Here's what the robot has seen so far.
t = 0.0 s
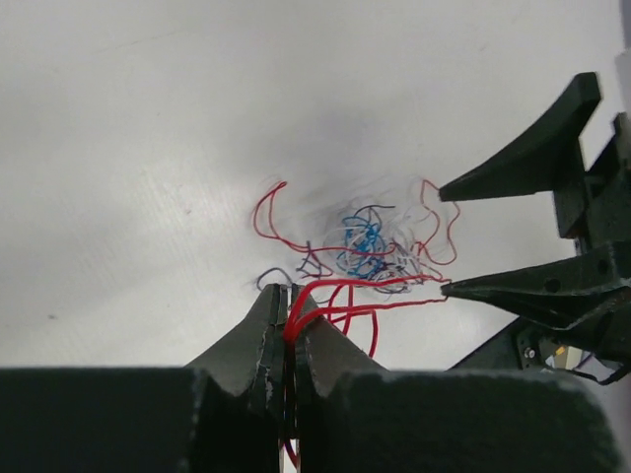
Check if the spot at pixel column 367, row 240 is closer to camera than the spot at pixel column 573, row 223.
no
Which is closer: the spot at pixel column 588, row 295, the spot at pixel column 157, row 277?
spot at pixel column 588, row 295
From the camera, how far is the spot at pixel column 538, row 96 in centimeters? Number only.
56.6
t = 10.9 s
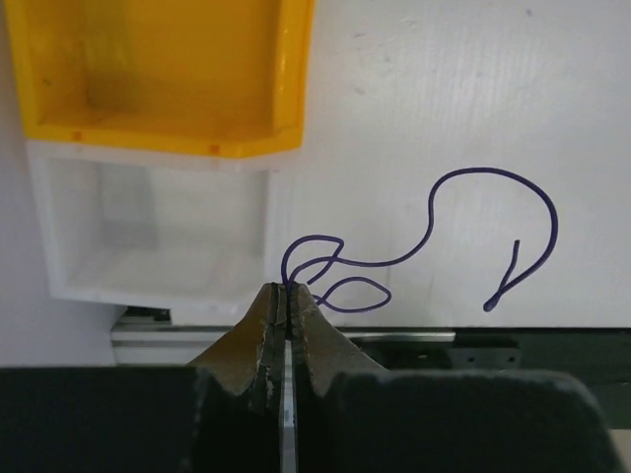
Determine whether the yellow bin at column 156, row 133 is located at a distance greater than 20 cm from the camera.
yes
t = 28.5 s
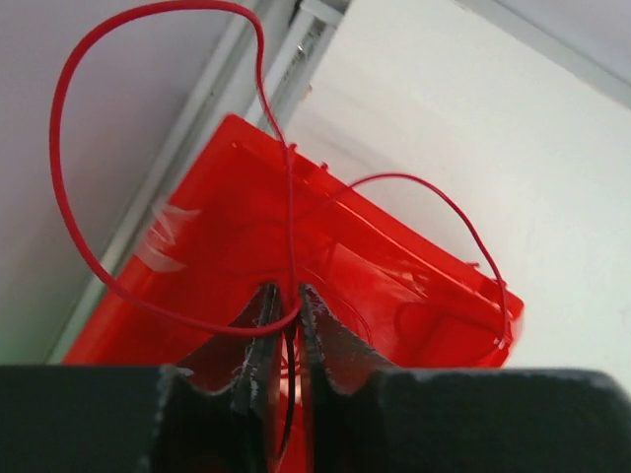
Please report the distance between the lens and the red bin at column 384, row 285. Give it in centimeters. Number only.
24.3
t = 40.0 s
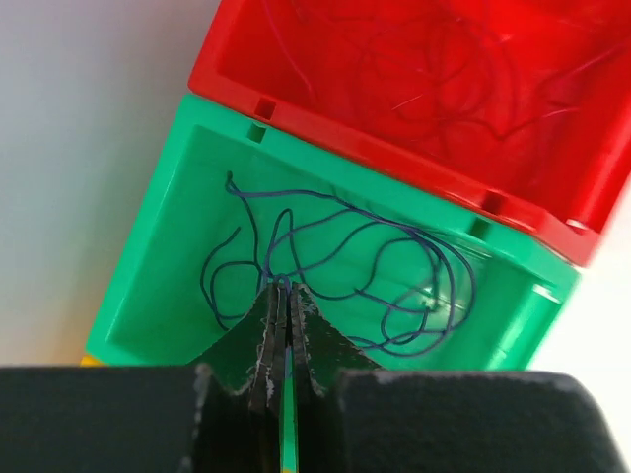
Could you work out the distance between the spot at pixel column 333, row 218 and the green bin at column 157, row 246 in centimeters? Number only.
9.5
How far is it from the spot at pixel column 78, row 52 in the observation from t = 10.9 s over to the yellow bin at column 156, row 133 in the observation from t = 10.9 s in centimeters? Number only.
10.6
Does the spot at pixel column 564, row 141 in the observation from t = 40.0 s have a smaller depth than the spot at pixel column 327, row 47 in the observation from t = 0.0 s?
yes
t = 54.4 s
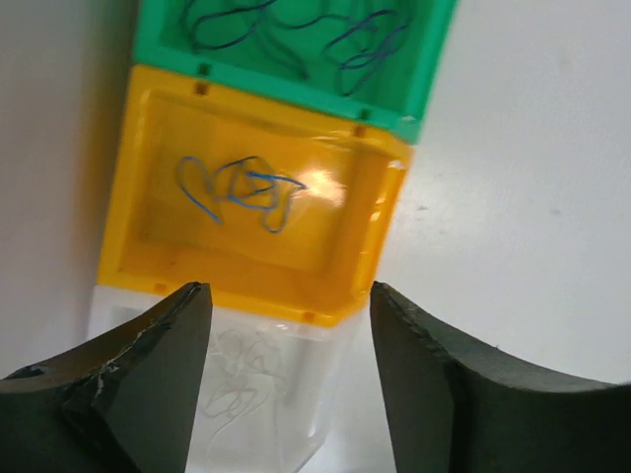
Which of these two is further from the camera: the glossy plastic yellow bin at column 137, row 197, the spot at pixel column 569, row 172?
spot at pixel column 569, row 172
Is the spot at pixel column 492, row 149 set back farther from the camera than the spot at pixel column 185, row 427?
yes
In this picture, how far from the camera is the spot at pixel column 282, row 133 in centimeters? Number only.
30.3
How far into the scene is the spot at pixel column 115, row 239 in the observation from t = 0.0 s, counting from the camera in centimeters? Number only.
33.8
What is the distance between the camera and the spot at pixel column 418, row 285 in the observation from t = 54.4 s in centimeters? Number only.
36.1
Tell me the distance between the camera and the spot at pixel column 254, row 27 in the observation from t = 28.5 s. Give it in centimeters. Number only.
26.0
